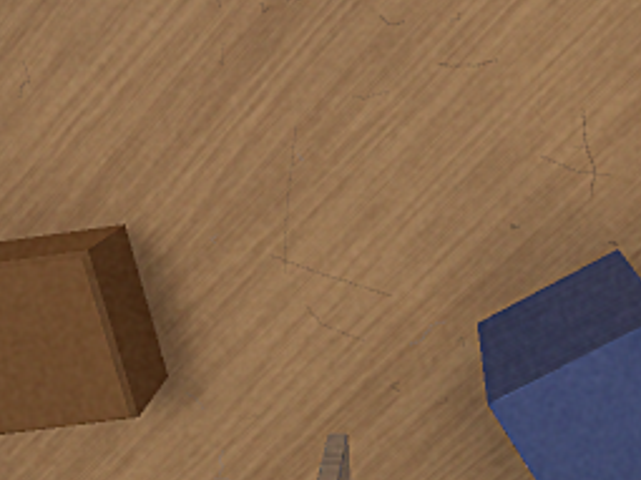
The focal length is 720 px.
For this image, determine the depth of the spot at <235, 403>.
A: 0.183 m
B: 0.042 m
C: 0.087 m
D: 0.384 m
A

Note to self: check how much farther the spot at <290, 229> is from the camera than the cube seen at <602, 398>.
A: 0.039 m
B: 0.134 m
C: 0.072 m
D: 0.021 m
A

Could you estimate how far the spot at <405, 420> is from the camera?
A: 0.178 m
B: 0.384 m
A

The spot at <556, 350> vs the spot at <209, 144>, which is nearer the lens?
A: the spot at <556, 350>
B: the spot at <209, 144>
A

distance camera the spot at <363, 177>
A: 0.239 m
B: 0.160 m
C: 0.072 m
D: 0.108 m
B

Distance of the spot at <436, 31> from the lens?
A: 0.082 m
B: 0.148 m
B

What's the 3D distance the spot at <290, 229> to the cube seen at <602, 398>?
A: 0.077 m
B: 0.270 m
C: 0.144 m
A

